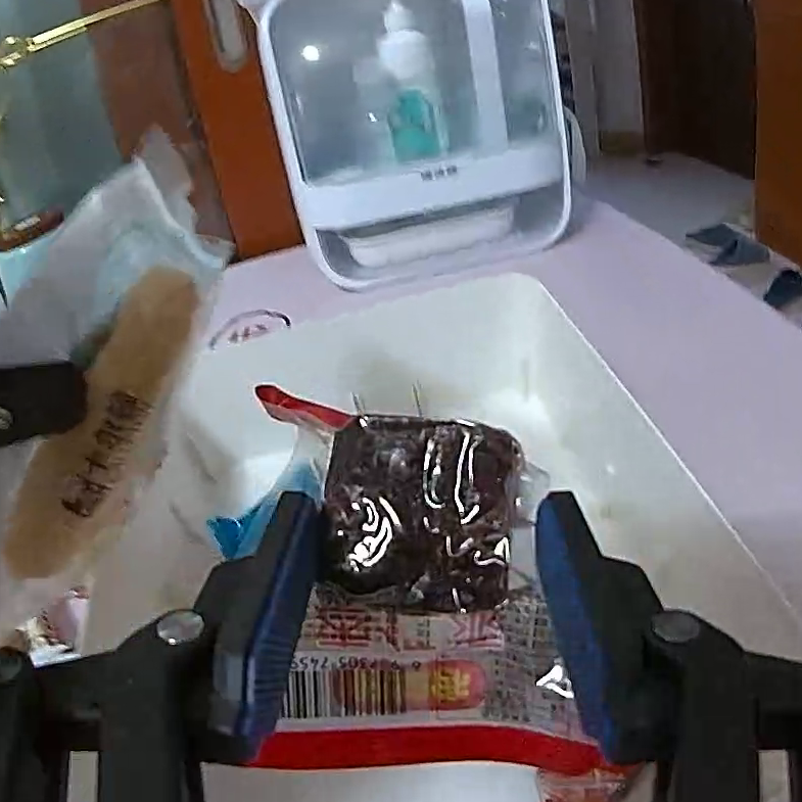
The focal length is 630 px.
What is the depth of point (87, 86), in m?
0.603
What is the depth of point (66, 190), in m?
0.652
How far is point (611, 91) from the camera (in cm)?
310.8
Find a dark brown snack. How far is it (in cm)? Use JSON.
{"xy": [421, 496], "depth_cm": 11.3}
